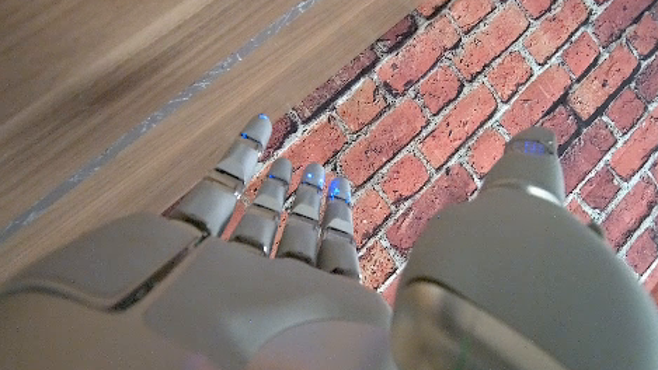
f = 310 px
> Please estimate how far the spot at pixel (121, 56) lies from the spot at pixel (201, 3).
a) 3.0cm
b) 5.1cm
b) 5.1cm
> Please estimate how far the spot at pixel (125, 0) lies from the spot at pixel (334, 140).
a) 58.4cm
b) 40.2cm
b) 40.2cm
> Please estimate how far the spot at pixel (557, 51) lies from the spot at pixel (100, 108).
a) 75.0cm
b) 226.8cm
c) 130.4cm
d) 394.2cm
a) 75.0cm
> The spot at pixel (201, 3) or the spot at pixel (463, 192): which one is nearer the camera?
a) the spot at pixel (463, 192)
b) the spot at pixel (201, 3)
b) the spot at pixel (201, 3)
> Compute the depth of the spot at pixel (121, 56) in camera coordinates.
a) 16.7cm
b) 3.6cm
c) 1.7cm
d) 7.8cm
a) 16.7cm
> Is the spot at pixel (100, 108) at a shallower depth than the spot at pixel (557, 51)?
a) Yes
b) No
a) Yes
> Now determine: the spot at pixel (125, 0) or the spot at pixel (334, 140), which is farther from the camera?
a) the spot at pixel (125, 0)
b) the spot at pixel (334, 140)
b) the spot at pixel (334, 140)
